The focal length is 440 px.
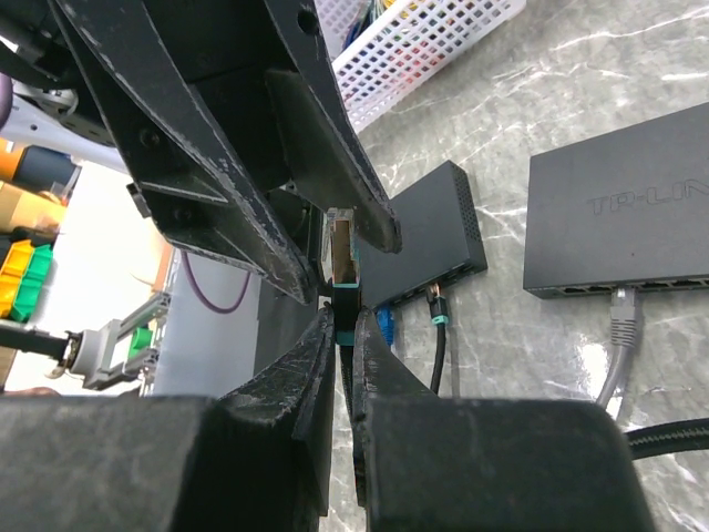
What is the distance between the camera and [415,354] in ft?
1.20

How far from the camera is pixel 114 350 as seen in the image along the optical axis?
1044 millimetres

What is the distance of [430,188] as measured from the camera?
38.0cm

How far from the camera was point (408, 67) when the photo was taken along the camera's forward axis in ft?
1.45

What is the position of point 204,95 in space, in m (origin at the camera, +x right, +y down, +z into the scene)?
(-0.058, -0.061, 0.158)

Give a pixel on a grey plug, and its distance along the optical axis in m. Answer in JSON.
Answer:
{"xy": [626, 317], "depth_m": 0.241}

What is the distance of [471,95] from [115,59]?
360 mm

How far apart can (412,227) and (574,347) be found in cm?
16.5

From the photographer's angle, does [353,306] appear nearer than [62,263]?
Yes

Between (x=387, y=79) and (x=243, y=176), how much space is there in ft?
1.24

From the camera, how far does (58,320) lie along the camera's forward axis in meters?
2.15

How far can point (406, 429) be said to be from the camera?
3.2 centimetres

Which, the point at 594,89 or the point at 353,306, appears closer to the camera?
the point at 353,306

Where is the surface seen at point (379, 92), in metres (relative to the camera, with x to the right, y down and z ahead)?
(0.018, -0.186, 0.475)

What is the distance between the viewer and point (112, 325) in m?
1.07

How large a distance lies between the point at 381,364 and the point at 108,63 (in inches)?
4.29

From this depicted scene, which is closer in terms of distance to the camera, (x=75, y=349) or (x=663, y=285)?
(x=663, y=285)

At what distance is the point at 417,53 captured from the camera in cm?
42.6
